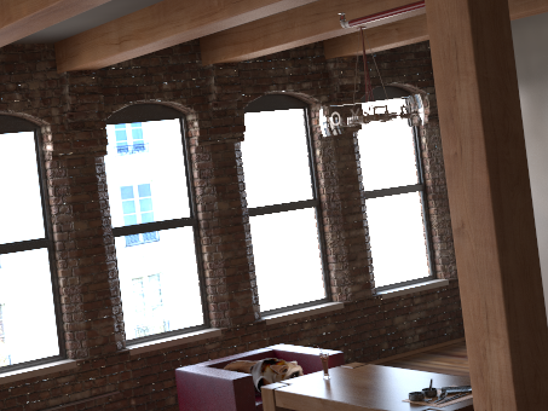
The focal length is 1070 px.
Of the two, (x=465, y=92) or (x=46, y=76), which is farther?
(x=46, y=76)

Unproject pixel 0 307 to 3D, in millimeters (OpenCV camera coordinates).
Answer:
(-2278, 849, 8917)

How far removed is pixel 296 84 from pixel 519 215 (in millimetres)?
5420

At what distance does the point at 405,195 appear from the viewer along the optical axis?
1159cm

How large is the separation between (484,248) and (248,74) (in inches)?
207

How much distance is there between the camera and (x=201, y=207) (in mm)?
9977

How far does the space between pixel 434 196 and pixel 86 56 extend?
4641mm

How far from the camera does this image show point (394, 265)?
11.5 metres

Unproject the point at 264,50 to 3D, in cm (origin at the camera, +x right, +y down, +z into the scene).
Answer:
(-8, -133, 912)

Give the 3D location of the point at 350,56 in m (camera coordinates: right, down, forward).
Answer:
(0.76, -1.50, 10.68)

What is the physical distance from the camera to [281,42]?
8.87 meters

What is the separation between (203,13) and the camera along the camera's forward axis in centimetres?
709

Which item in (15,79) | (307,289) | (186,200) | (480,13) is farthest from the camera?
(307,289)

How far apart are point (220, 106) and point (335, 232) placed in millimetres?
1886

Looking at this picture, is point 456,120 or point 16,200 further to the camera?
point 16,200

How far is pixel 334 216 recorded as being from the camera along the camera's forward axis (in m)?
10.8

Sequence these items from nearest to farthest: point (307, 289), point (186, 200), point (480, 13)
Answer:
1. point (480, 13)
2. point (186, 200)
3. point (307, 289)

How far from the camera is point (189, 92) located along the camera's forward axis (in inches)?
386

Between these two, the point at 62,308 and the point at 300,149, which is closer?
the point at 62,308

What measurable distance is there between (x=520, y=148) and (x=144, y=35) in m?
3.38

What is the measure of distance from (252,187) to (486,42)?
5.38 metres

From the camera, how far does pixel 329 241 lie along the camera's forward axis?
1085 cm

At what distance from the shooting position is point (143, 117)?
9738 mm
